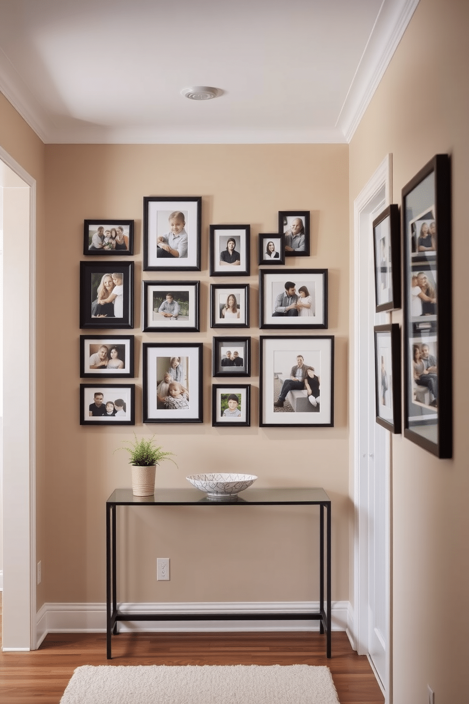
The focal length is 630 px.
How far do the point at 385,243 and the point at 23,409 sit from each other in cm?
199

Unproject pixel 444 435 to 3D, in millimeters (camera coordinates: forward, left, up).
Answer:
(1734, -581, -230)

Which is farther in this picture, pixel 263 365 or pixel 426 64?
pixel 263 365

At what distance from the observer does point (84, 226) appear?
11.5 feet

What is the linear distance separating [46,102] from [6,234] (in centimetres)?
69

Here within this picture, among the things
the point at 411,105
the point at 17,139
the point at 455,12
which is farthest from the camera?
the point at 17,139

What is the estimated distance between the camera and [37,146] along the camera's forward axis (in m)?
3.37

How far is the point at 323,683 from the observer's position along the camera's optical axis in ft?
9.39

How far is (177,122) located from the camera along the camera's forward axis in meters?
3.35

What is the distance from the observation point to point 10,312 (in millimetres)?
3246

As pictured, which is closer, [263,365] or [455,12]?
[455,12]

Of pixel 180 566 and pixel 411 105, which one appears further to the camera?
pixel 180 566

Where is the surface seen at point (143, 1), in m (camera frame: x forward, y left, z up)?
(2.15, 0.32, 1.21)

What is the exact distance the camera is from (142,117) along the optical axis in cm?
328

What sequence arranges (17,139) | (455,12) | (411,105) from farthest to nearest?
(17,139)
(411,105)
(455,12)

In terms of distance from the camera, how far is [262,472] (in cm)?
352

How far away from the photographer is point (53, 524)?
3.51m

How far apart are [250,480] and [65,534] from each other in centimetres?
112

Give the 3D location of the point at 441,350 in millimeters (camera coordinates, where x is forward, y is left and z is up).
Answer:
(1735, -574, 5)

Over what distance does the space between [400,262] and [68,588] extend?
257 centimetres

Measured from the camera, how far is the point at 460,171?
1.65 meters

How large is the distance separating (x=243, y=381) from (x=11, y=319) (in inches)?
50.6

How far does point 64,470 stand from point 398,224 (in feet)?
7.47
